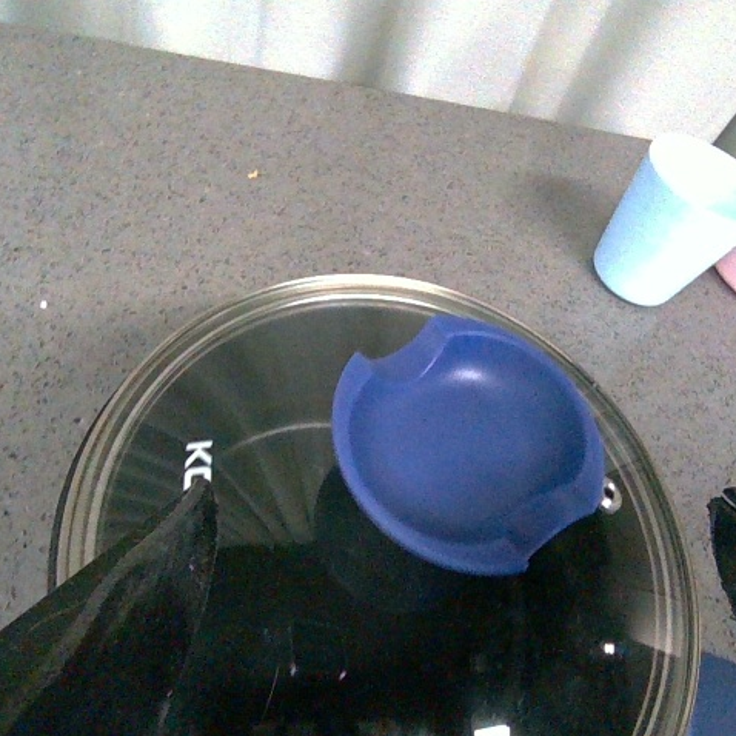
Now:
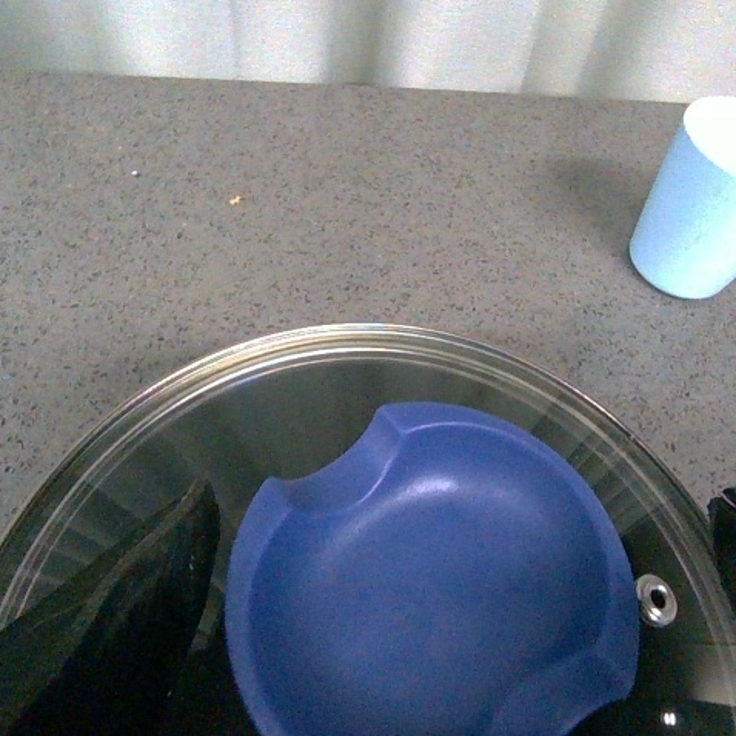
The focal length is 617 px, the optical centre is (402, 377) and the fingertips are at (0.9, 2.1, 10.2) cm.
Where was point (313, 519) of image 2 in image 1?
[387, 385]
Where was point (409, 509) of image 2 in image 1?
[446, 389]
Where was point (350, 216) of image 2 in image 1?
[354, 201]
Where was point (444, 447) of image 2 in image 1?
[471, 349]
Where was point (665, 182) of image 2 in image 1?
[629, 203]
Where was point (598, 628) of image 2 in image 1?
[574, 475]
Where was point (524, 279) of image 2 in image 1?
[502, 273]
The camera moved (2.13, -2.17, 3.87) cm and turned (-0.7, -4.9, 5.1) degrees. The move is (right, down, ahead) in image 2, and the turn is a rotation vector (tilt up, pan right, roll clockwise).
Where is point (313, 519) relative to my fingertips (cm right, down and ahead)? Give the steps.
In image 1: (387, 385)
Lens distortion: small
Corrected for the turn = (387, 385) rotated by (0.7, 4.9, -5.1) degrees = (440, 376)
Disparity in y = 376 - 519 = -143 px
Pixels from centre = 376 - 377 = -1 px
Depth = (focal length × move down - pixels from centre × move ahead) / disparity = (617 × (-2.17) - (-1) × 3.87) / (-143) = (-1338.89 - (-3.87)) / (-143) = -1335.02 / (-143) = 9.3 cm
Right of the camera = (x - centre x) × depth / focal length = (313 - 402) × 9.3 / 617 = -1.3 cm
Down from the camera = (y - centre y) × depth / focal length = (519 - 377) × 9.3 / 617 = 2.1 cm
Offset = (right, down, depth) - fingertips = (-1.3, 2.1, 9.3) - (0.9, 2.1, 10.2) = (-2.2, 0.0, -0.9) cm
If I closed now, would that point be between the fingertips? maybe
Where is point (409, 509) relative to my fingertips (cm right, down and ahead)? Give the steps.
In image 1: (446, 389)
Lens distortion: small
Corrected for the turn = (446, 389) rotated by (0.7, 4.9, -5.1) degrees = (500, 375)
Disparity in y = 375 - 509 = -134 px
Pixels from centre = 375 - 377 = -2 px
Depth = (focal length × move down - pixels from centre × move ahead) / disparity = (617 × (-2.17) - (-2) × 3.87) / (-134) = (-1338.89 - (-7.74)) / (-134) = -1331.15 / (-134) = 9.9 cm
Right of the camera = (x - centre x) × depth / focal length = (409 - 402) × 9.9 / 617 = 0.1 cm
Down from the camera = (y - centre y) × depth / focal length = (509 - 377) × 9.9 / 617 = 2.1 cm
Offset = (right, down, depth) - fingertips = (0.1, 2.1, 9.9) - (0.9, 2.1, 10.2) = (-0.8, 0.0, -0.3) cm
If I closed now, would that point be between the fingertips? yes
